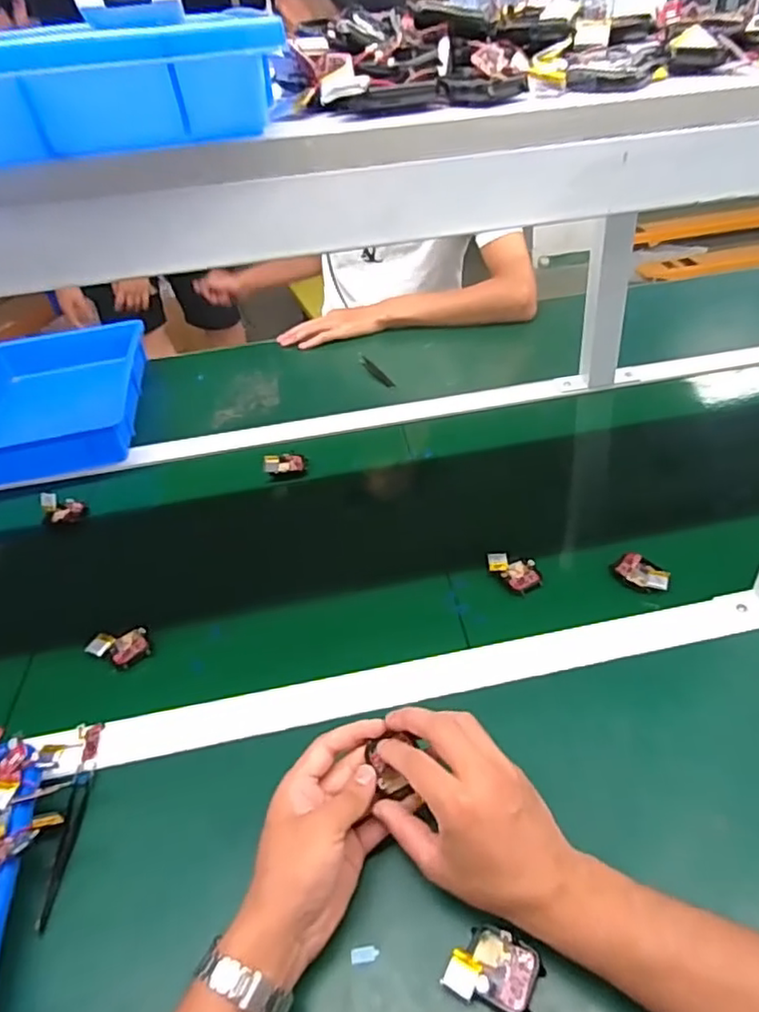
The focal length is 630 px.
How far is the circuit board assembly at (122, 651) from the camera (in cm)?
59.4
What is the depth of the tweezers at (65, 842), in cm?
46.3
